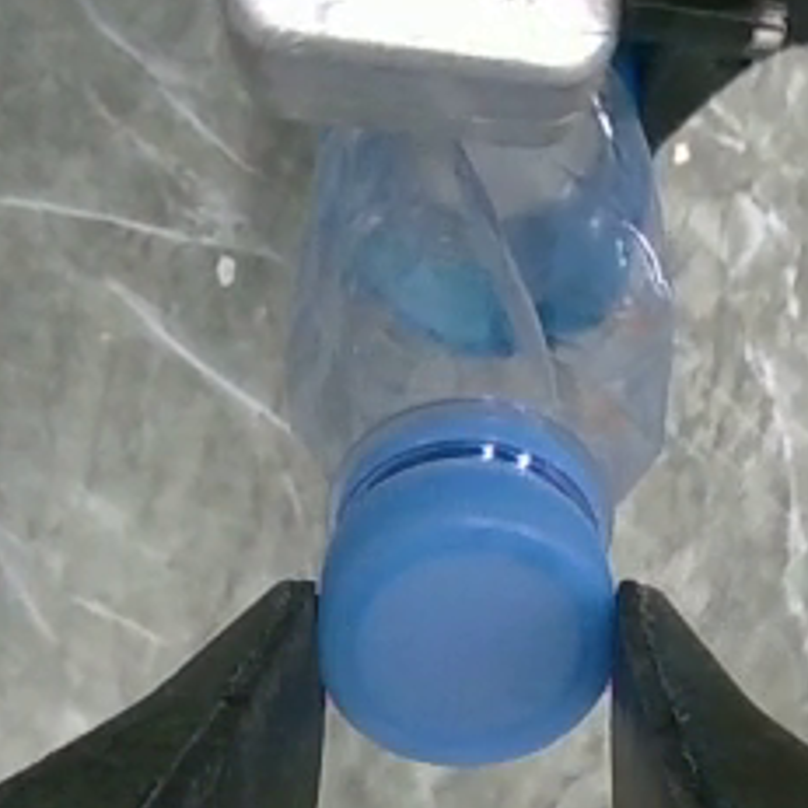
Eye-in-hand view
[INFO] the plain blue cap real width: 0.03 metres
